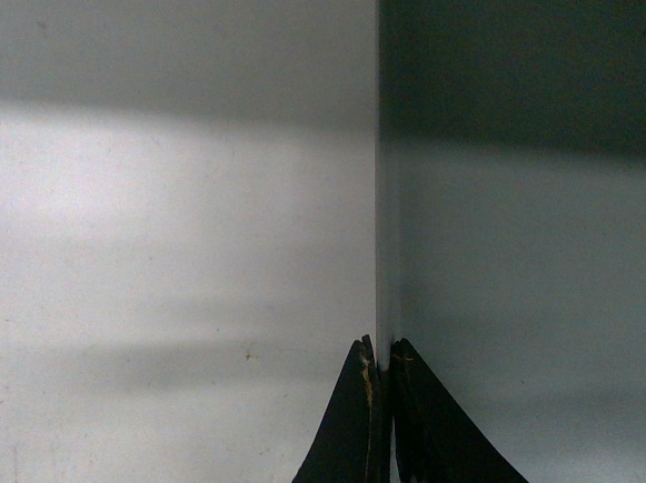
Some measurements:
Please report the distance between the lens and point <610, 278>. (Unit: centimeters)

11.3 cm.

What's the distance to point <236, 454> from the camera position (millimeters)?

157 mm.

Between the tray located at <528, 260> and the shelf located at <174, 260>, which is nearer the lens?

The tray.

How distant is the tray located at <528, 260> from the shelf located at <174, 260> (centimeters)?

11.9 cm.

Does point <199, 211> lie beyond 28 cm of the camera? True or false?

False.

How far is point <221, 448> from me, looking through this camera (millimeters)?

157 mm.

